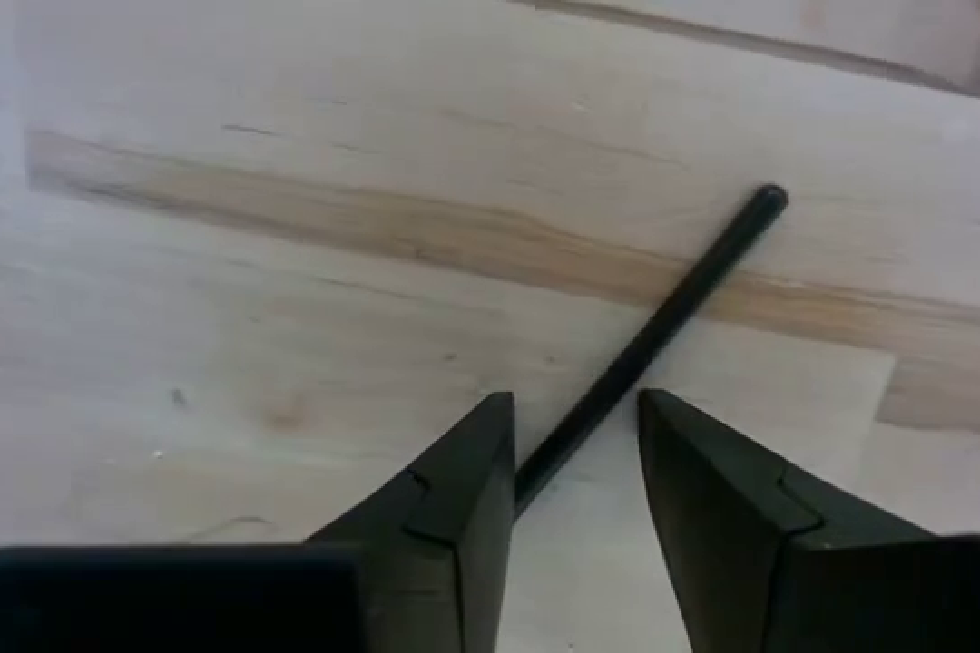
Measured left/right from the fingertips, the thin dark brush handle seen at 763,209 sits 0.03 metres to the right.
